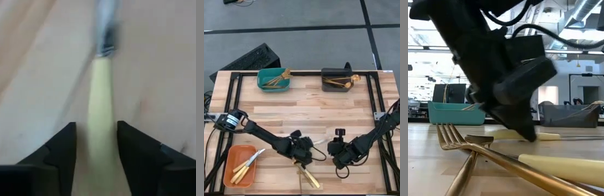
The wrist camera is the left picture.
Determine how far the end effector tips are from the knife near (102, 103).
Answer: roughly 21 mm
